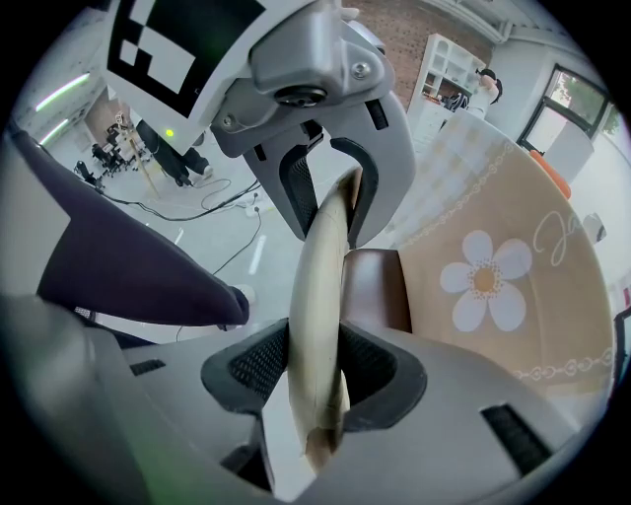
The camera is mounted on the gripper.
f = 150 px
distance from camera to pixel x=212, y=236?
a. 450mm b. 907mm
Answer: b. 907mm
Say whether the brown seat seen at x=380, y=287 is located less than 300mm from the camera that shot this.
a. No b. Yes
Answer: a. No
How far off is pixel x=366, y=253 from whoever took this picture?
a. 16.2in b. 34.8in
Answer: a. 16.2in
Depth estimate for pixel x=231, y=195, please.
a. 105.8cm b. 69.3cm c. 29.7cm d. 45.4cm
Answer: a. 105.8cm
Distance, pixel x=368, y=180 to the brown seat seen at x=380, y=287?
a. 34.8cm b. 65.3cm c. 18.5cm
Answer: a. 34.8cm
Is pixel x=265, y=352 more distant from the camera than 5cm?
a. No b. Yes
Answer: b. Yes
